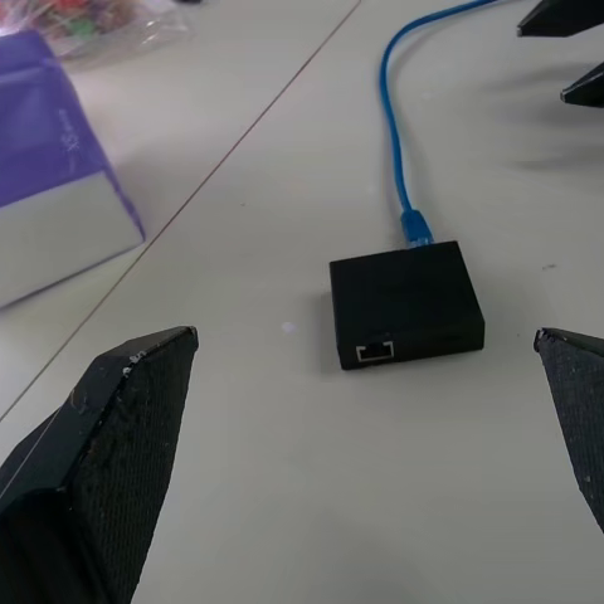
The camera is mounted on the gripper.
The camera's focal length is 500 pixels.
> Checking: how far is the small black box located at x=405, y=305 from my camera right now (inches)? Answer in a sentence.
Measured from the camera, the small black box located at x=405, y=305 is 7.3 in away.
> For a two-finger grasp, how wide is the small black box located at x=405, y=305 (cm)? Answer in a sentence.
The breadth of the small black box located at x=405, y=305 is about 5.2 cm.
